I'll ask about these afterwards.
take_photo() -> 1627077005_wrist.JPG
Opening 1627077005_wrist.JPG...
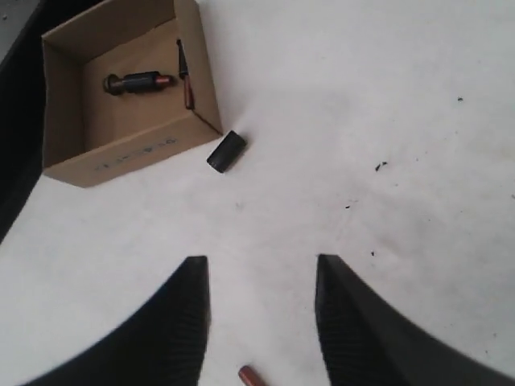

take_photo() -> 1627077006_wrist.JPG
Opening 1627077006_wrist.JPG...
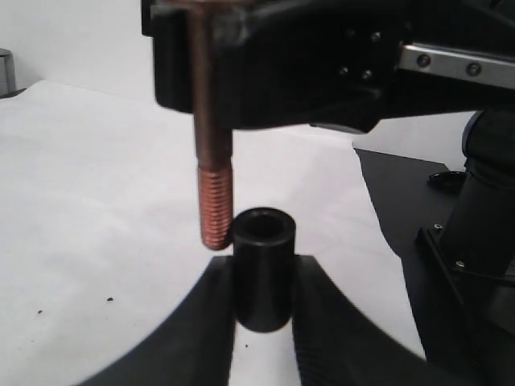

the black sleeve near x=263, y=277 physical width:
1.7 centimetres
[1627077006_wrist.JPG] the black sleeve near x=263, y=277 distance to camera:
10.6 centimetres
